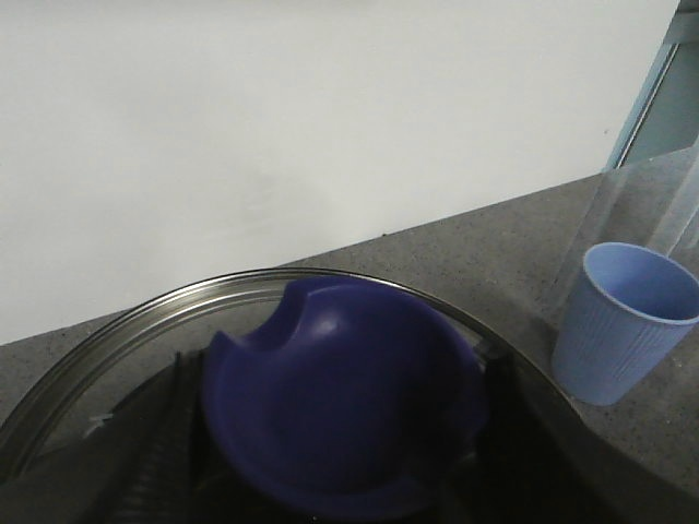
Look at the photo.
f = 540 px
How far into the scene is the point at (238, 140), counting from the camera (inches)? Roughly is fine. Tell me briefly. -> 15 inches.
What's farther from the viewpoint: the point at (423, 71) or the point at (589, 137)? Answer in a sentence. -> The point at (589, 137) is the more distant one.
5.3 inches — is the point at (25, 71) closer than that to the camera? (yes/no) -> No
